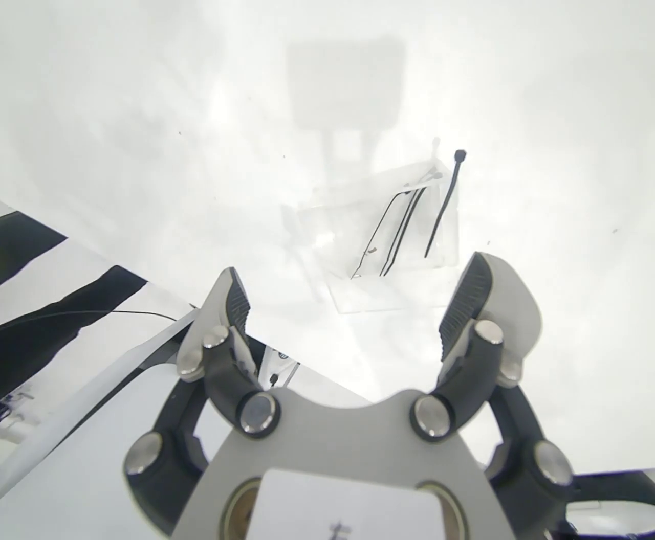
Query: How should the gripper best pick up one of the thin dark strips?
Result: Pinch it gently across its narrow width
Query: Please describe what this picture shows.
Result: A two-fingered robotic gripper is open above a white surface on which thin black strips, one resembling a cable tie, lie on and around a clear plastic item.
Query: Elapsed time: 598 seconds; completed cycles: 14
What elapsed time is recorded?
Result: 598 seconds
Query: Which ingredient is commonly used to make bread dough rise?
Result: Yeast
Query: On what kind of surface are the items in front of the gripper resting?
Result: A glossy white surface
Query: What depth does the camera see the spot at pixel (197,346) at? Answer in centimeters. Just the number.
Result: 8.2
